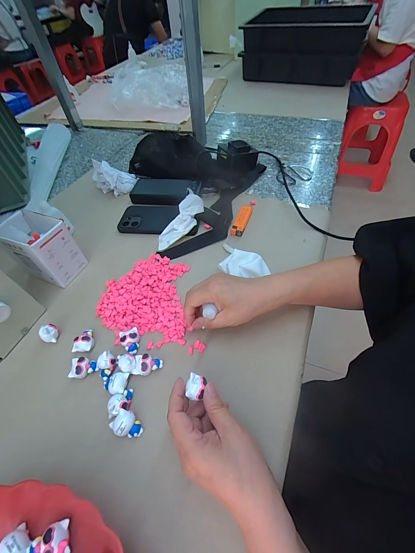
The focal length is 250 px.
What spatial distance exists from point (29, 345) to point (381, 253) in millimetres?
528

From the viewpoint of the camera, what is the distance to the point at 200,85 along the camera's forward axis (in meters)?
0.619

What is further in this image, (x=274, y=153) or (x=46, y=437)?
(x=274, y=153)

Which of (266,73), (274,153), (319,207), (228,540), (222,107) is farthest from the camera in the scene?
(266,73)

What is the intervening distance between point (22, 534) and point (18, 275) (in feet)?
1.187

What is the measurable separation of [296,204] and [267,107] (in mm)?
768

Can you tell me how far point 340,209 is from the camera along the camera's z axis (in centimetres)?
169.6

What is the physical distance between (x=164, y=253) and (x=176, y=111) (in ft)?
2.383

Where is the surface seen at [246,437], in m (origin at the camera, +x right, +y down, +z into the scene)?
(0.036, 0.149, 0.229)

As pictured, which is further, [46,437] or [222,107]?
[222,107]

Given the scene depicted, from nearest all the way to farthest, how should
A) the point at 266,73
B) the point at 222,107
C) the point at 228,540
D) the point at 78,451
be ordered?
1. the point at 228,540
2. the point at 78,451
3. the point at 222,107
4. the point at 266,73

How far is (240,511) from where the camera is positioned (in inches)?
7.88

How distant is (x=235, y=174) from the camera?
578 millimetres

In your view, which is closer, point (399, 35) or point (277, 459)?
point (277, 459)

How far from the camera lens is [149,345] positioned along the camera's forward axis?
345 millimetres

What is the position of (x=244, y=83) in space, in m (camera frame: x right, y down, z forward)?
(0.159, -0.826, 1.057)

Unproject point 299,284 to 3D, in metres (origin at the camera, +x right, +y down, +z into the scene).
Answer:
(0.119, 0.010, 0.319)

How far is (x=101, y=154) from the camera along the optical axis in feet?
2.426

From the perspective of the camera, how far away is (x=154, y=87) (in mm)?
936

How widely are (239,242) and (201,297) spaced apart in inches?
7.39

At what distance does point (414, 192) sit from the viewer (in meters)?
1.630

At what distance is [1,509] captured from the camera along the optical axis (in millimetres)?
232

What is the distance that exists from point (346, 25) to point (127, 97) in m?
0.797
